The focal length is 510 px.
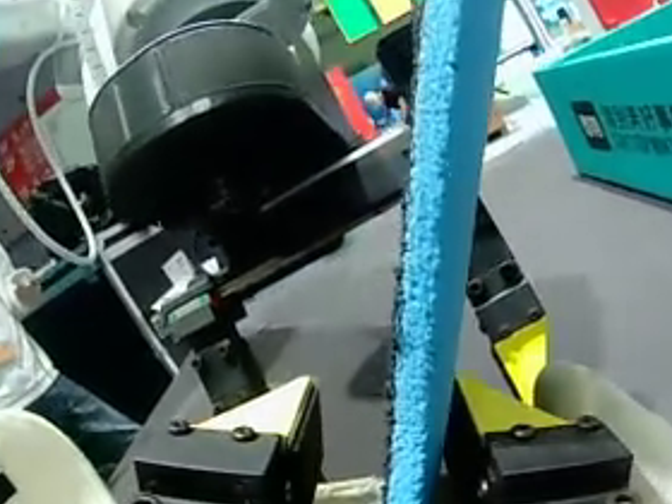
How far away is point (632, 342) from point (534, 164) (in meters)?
0.525

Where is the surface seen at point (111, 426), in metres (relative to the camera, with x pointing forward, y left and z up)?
(1.466, 0.727, -0.572)

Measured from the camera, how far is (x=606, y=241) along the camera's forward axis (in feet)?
1.283

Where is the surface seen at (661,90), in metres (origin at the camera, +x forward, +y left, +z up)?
(0.297, -0.232, 0.112)

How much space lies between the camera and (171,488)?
0.267 ft

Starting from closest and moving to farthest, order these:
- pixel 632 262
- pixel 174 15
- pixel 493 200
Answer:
1. pixel 174 15
2. pixel 632 262
3. pixel 493 200

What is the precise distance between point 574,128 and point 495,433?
50.7cm

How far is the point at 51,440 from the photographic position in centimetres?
13.4

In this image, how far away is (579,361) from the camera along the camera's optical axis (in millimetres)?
280

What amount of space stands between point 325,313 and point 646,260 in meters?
0.410

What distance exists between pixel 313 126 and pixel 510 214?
494 mm

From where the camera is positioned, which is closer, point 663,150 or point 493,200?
point 663,150

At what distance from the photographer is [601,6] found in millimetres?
5945

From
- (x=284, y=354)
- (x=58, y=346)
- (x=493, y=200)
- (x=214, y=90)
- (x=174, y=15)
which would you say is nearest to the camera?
(x=214, y=90)

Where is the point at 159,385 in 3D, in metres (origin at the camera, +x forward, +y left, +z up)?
(2.113, 0.783, -0.598)

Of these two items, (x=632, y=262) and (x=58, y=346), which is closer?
(x=632, y=262)

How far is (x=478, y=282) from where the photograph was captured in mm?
165

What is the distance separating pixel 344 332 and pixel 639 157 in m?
0.347

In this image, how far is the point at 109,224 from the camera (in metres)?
2.064

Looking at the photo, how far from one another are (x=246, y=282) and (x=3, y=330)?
143.4 centimetres

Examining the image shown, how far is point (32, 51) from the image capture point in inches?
20.34

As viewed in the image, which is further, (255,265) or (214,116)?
(255,265)

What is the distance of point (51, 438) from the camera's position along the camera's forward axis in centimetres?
13.5
